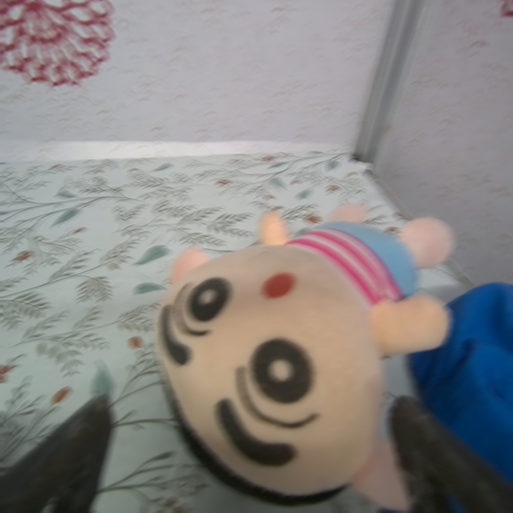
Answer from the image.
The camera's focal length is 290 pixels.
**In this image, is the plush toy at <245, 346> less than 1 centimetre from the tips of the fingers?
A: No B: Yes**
A: No

